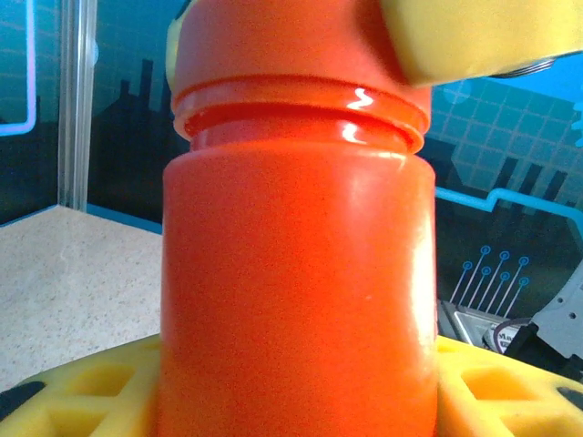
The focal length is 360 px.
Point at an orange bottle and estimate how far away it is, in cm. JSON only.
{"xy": [298, 266], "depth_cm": 4.9}
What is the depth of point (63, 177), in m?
0.688
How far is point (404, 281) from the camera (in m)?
0.054
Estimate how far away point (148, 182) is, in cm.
70.2
